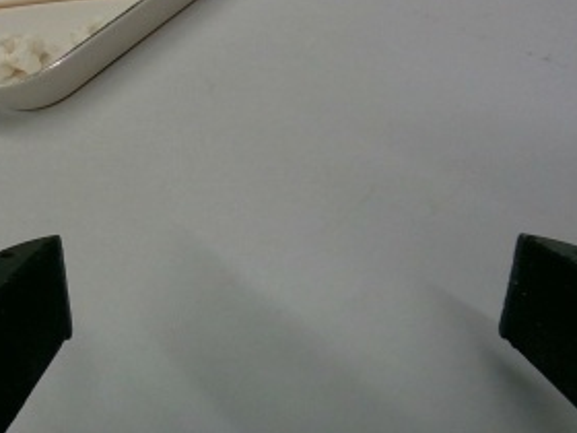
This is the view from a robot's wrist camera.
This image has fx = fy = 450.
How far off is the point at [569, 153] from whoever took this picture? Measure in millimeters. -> roughly 137 millimeters
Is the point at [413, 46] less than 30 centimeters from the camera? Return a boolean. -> true
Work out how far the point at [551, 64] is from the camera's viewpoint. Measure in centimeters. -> roughly 15.9 centimeters
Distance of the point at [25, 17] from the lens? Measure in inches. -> roughly 8.6 inches
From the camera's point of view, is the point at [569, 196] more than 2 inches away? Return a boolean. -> true
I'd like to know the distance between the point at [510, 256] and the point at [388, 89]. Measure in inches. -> roughly 2.8 inches
